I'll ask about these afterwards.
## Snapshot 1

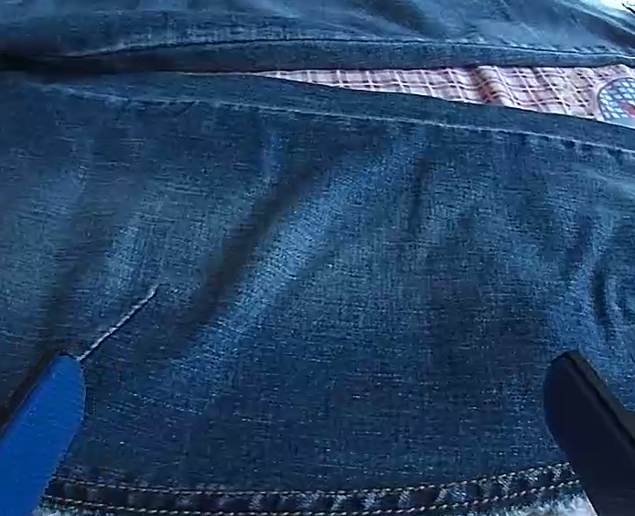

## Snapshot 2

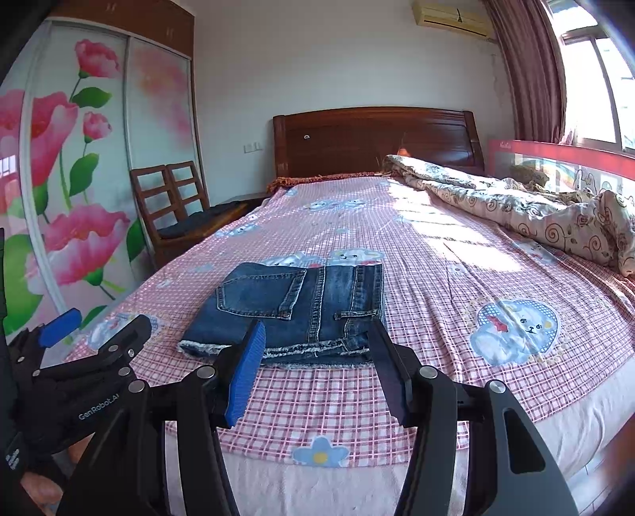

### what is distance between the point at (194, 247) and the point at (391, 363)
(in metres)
0.781 meters

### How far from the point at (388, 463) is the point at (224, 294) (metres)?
0.317 meters

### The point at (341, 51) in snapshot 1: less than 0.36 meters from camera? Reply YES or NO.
YES

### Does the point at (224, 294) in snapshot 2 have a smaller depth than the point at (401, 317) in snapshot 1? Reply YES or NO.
NO

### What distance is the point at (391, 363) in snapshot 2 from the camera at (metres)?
0.080 meters

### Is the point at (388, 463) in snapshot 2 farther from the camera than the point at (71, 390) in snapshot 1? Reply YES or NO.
YES

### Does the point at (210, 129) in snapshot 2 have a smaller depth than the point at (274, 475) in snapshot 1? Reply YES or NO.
NO

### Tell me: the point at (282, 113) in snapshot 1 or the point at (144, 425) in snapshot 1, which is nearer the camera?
The point at (144, 425) in snapshot 1

